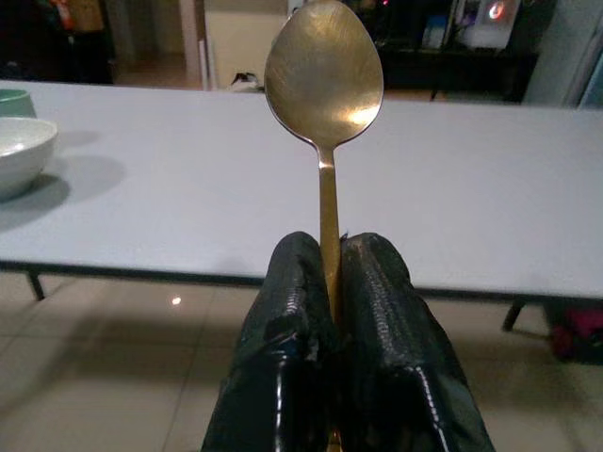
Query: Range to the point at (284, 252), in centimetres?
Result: The point at (284, 252) sits about 8.0 centimetres away.
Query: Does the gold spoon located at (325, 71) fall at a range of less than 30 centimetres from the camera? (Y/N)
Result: Y.
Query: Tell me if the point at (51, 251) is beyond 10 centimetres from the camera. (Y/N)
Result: Y.
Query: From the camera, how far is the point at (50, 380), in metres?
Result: About 0.893 metres from the camera.
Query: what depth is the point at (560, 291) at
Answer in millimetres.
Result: Looks like 302 millimetres.
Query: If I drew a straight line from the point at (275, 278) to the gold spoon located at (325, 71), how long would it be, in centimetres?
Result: The distance is about 8.3 centimetres.
